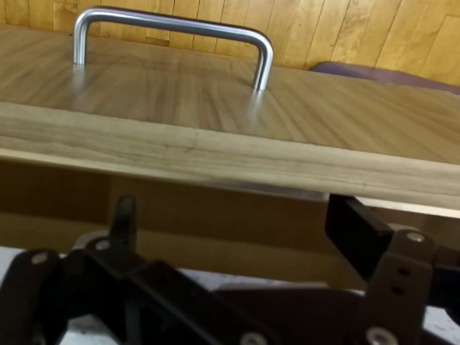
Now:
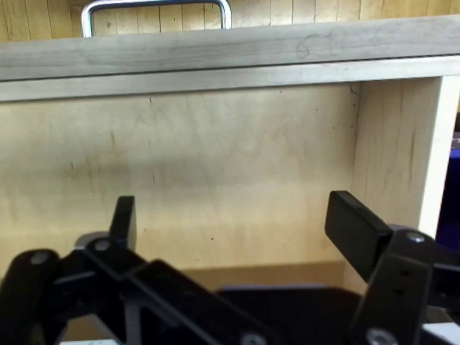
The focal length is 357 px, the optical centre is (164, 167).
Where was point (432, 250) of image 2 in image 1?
on the gripper
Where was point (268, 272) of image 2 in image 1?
[276, 203]
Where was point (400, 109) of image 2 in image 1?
out of view
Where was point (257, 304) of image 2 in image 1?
on the gripper
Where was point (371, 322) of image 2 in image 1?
on the gripper
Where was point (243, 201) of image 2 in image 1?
hidden
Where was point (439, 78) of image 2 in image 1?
out of view
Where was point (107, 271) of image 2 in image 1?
on the gripper
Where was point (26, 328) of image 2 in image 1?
on the gripper
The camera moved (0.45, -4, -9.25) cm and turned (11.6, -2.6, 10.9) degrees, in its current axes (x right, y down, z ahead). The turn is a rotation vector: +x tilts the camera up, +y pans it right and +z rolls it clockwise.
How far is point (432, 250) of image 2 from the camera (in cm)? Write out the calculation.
In image 1: it moves with the camera, so can't triangulate
Depth by eye ≈ 10.4 cm
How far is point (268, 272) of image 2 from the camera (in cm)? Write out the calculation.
In image 1: (276, 203)
Lens distortion: small
With the camera's turn undone = (276, 203) rotated by (-11.6, 2.6, -10.9) degrees = (311, 254)
Parallax in x = 311 − 268 = 43 px
Pixels from centre = 311 − 164 = 147 px
Depth = (focal length × move right − pixels from centre × move ahead) ÷ parallax = (357 × 0.45 − 147 × (-9.25)) ÷ 43 = (160.65 − (-1359.75)) ÷ 43 = 1520.4 ÷ 43 = 35.4 cm
